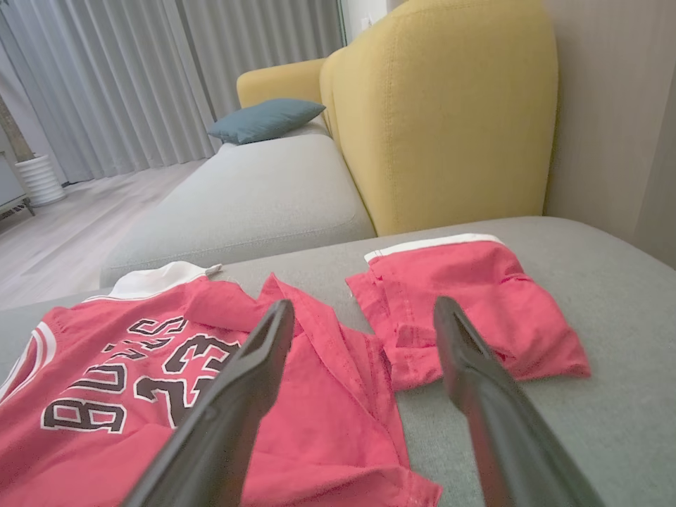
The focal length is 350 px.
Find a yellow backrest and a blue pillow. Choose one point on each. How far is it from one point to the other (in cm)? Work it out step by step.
Yellow backrest: pixel (438, 85), depth ~ 51.0 cm
Blue pillow: pixel (265, 120), depth ~ 160.7 cm
Offset in the image plane ~ 71.7 cm
Depth offset = 160.7 - 51.0 = 109.7 cm
Straight-line distance = sqrt(offset in the image plane**2 + depth offset**2) = sqrt(71.7**2 + 109.7**2) = 131.1 cm
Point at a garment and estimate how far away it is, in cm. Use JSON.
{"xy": [462, 266], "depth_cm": 31.5}
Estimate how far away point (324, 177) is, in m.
0.90
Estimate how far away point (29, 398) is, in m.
0.26
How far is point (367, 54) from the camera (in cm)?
58.0
